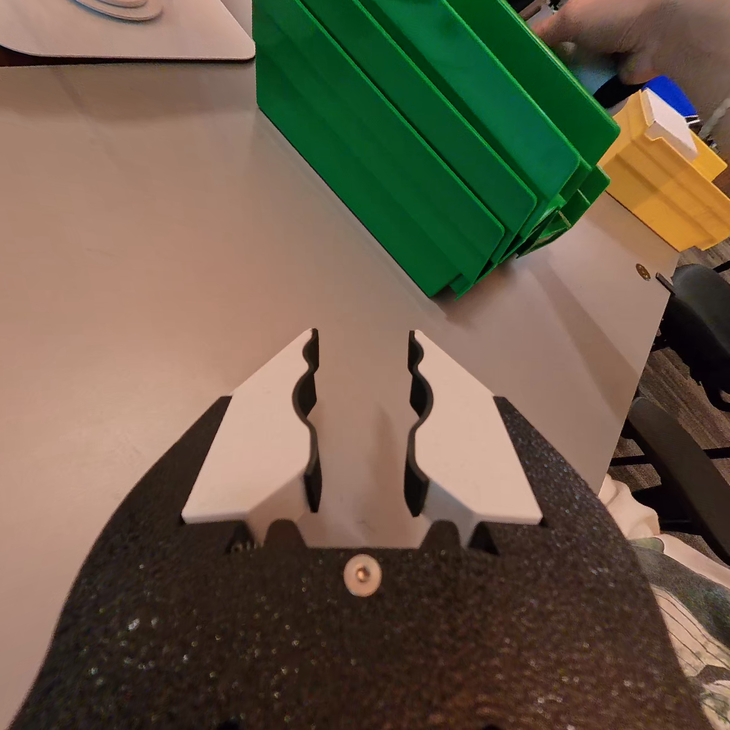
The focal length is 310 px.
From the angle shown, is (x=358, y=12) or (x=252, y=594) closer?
(x=252, y=594)

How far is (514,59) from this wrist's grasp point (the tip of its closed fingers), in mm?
245

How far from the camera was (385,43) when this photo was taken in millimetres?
197

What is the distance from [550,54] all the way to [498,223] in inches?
4.35

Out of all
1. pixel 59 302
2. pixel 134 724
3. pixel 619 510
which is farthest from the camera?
pixel 619 510

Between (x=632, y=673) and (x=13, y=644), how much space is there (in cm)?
22.5

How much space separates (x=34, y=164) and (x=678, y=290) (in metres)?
1.633

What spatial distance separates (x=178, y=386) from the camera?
0.194 m

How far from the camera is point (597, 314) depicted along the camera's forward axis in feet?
1.371

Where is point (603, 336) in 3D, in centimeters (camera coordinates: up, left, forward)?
(3.8, -31.6, 40.5)

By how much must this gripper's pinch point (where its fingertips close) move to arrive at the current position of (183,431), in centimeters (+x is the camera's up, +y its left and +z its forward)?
(-5.5, 11.0, 3.3)

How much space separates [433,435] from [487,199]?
0.199 m

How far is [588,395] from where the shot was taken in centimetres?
34.7

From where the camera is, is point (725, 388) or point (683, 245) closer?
point (683, 245)

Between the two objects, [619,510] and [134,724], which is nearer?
[134,724]

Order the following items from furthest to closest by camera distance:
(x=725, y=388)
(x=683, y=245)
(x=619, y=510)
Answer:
1. (x=725, y=388)
2. (x=683, y=245)
3. (x=619, y=510)

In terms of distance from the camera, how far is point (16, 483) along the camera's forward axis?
15.1 centimetres

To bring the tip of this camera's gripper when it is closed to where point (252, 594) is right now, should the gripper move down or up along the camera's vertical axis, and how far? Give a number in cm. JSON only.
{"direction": "down", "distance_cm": 5.0}

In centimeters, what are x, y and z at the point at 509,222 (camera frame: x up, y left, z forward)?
(9.9, -10.0, 21.3)

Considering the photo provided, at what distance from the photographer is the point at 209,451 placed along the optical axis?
0.249 feet

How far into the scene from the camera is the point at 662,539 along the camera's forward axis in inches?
13.74

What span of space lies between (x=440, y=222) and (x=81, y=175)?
265 mm

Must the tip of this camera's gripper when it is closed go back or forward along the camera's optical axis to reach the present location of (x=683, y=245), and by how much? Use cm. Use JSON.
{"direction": "forward", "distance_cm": 48.1}

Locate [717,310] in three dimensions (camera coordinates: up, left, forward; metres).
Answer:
(0.200, -1.291, 1.122)

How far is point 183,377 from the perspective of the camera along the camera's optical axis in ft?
0.646

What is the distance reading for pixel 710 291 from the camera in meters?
1.182

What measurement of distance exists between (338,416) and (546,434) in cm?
21.3
